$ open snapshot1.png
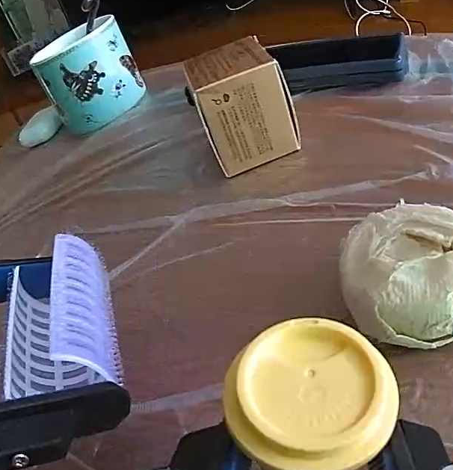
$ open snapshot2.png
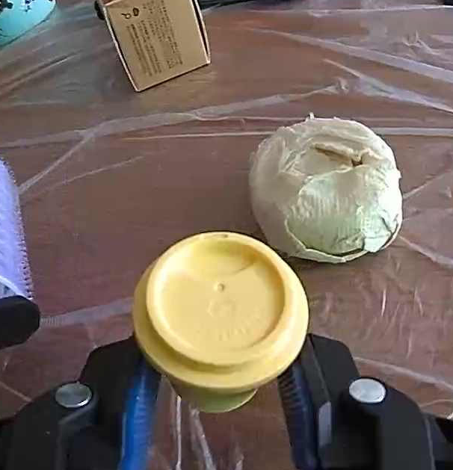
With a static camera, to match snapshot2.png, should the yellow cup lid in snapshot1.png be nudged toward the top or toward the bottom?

toward the top

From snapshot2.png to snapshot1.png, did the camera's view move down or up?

up

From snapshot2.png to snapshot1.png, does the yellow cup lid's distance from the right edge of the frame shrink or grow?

shrink

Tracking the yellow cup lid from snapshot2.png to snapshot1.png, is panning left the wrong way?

yes

